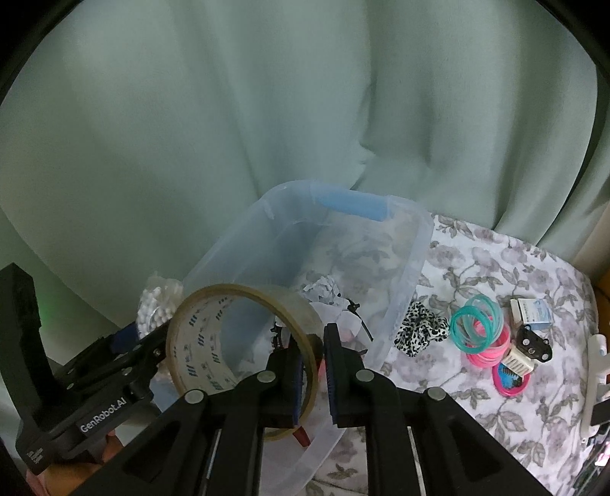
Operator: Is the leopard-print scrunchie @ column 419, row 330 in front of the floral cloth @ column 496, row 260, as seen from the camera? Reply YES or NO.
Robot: YES
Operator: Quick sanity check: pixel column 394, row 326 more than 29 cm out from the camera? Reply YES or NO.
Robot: NO
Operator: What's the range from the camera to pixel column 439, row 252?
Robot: Depth: 0.368 m.
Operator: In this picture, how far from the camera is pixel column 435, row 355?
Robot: It's roughly 0.268 m from the lens.
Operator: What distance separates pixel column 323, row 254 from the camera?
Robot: 0.421 m from the camera.
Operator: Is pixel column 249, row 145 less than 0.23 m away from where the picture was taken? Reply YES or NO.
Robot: NO
